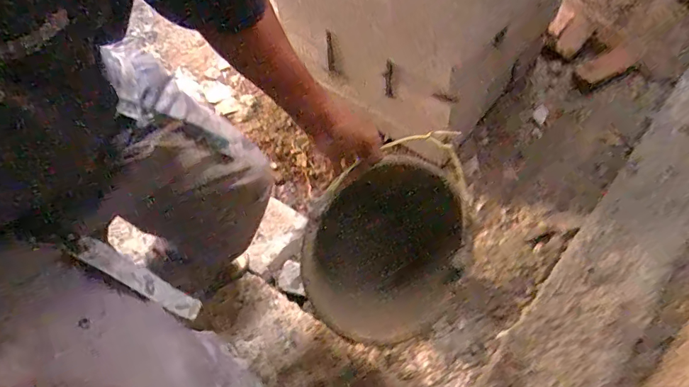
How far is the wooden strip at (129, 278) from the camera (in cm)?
48.3
